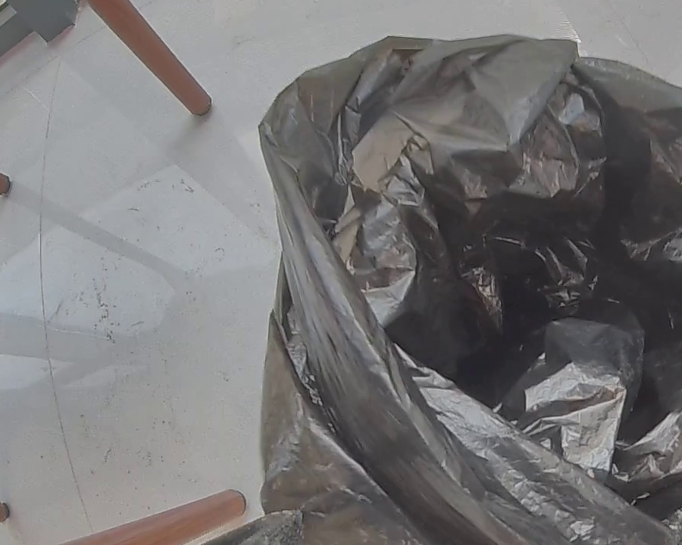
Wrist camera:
<question>what is distance of point (164, 151) to the camera
A) 0.469 m B) 1.393 m C) 0.969 m D) 0.675 m</question>
<answer>A)</answer>
<question>How far back from the lens is point (566, 49)?
A) 0.119 m B) 0.169 m</question>
<answer>A)</answer>
<question>Between point (395, 0) and point (514, 74), which is further from where the shot was taken?
A) point (514, 74) B) point (395, 0)</question>
<answer>B)</answer>
<question>From this vantage point, how far off is point (254, 39)?
A) 2.028 m B) 0.996 m C) 4.126 m D) 0.490 m</question>
<answer>D)</answer>
<question>Say the depth of point (486, 127).
A) 0.203 m B) 0.119 m C) 0.069 m</question>
<answer>B)</answer>
<question>Report the depth value at point (499, 21).
A) 0.770 m B) 0.434 m</question>
<answer>B)</answer>
<question>how far is it point (254, 39) to point (486, 127)
A) 1.302 m B) 0.474 m C) 0.785 m</question>
<answer>B)</answer>
